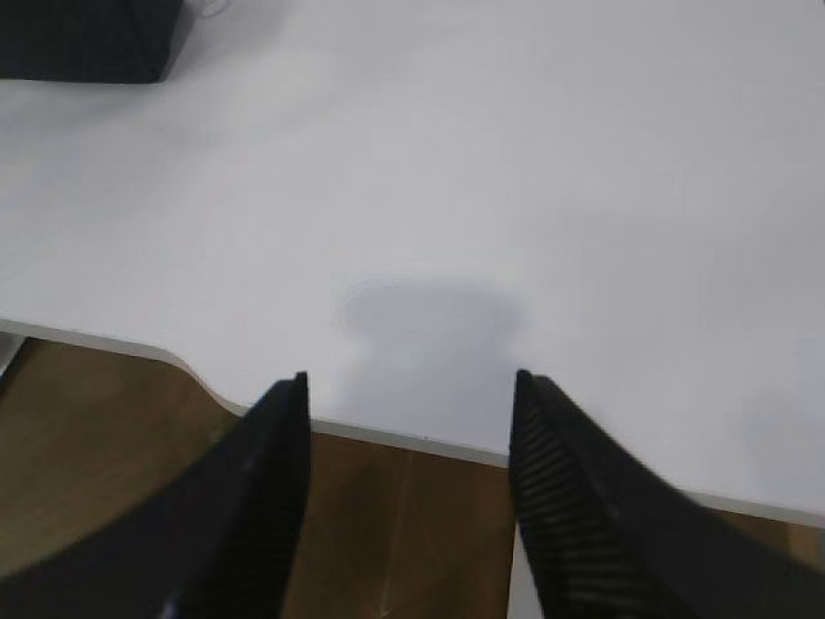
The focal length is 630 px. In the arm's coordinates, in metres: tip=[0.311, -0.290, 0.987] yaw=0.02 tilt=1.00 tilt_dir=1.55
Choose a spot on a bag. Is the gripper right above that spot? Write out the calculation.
Bag: at (84, 39)
Going straight down, the gripper lands at: (375, 579)
Offset right in the image ~ -0.209 m
Offset up in the image ~ 0.350 m
Image right, in the arm's axes = (cos(yaw), sin(yaw)) = (cos(0.02), sin(0.02)) = (1.000, 0.020)
Image up, in the arm's axes = (-sin(yaw), cos(yaw)) = (-0.020, 1.000)
Move = offset right * image right + offset up * image up = -0.209 * (1.000, 0.020) + 0.350 * (-0.020, 1.000) = (-0.216, 0.346) m
New position = tip + move = (0.311, -0.290) + (-0.216, 0.346) = (0.095, 0.056) m
Length of the move = sqrt((-0.216)**2 + 0.346**2) = 0.408 m
Lined up (within 0.02 m)? 0.408 >= 0.02, so no
